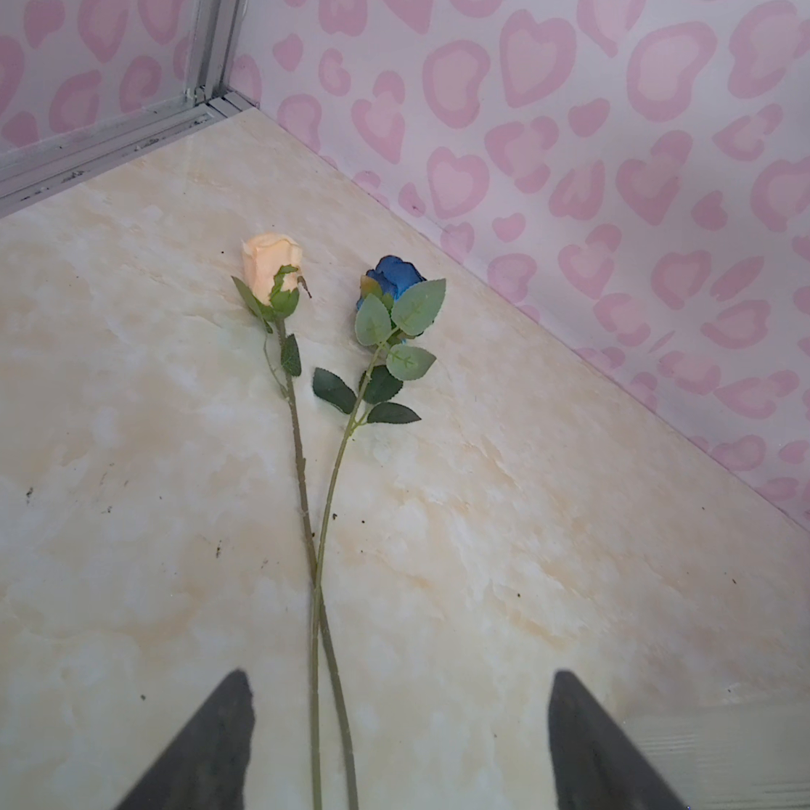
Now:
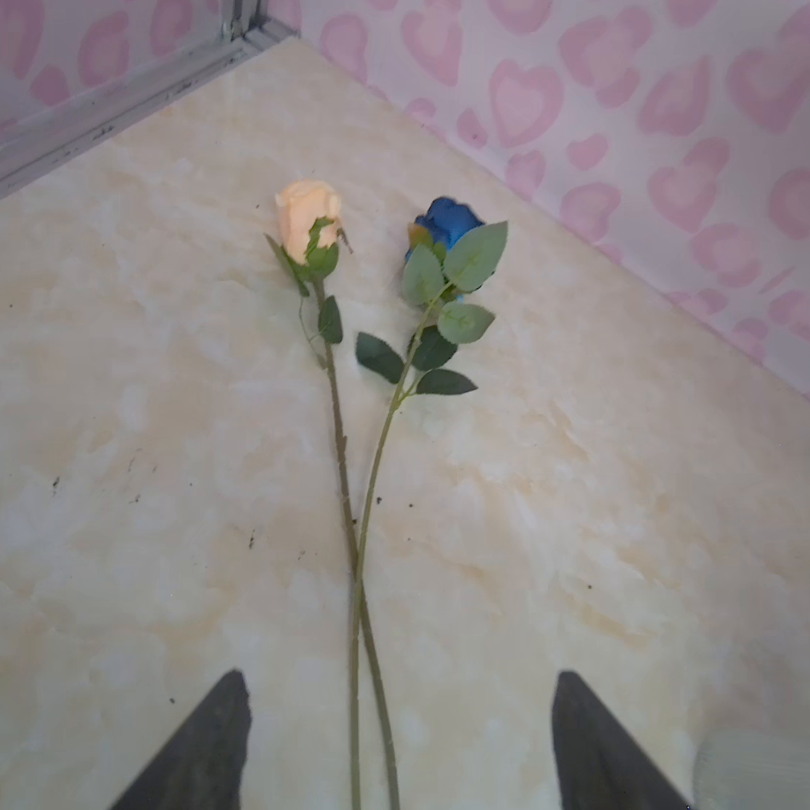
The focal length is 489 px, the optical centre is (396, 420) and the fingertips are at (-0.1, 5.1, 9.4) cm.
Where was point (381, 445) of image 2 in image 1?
[337, 467]
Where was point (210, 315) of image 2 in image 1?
[178, 346]
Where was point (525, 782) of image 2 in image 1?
[467, 767]
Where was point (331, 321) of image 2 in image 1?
[291, 356]
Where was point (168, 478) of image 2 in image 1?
[138, 491]
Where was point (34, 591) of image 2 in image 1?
[7, 594]
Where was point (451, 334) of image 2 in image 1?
[397, 372]
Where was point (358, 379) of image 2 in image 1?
[314, 409]
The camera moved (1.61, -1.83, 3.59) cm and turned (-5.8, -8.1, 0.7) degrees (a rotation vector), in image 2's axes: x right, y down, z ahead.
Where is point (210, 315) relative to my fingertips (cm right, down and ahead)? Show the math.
Same point in image 1: (178, 346)
Lens distortion: small
Without the rotation = (178, 346) rotated by (5.8, 8.1, -0.7) degrees = (252, 302)
Parallax in x = 252 - 210 = 42 px
Pixels from centre = 252 - 396 = -144 px
Depth = (focal length * move right - pixels from centre * move ahead) / parallax = (489 * 1.61 - (-144) * 3.59) / 42 = (787.29 - (-516.96)) / 42 = 1304.25 / 42 = 31.1 cm
Right of the camera ≈ -11.8 cm
Down from the camera ≈ -6.2 cm
Offset = (right, down, depth) - fingertips = (-11.8, -6.2, 31.1) - (-0.1, 5.1, 9.4) = (-11.7, -11.3, 21.7) cm
If I closed now, would that point be between the fingertips? no
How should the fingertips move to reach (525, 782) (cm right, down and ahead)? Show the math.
Same point in image 1: (467, 767)
Lens distortion: small
Without the rotation = (467, 767) rotated by (5.8, 8.1, -0.7) degrees = (537, 705)
Parallax in y = 705 - 782 = -77 px
Pixels from centre = 705 - 420 = 285 px
Depth = (focal length * move down - pixels from centre * move ahead) / parallax = (489 * (-1.83) - 285 * 3.59) / (-77) = (-894.87 - 1023.15) / (-77) = -1918.02 / (-77) = 24.9 cm
Right of the camera ≈ 6.6 cm
Down from the camera ≈ 17.3 cm
Offset = (right, down, depth) - fingertips = (6.6, 17.3, 24.9) - (-0.1, 5.1, 9.4) = (6.7, 12.2, 15.5) cm
If I closed now, would that point be between the fingertips? no
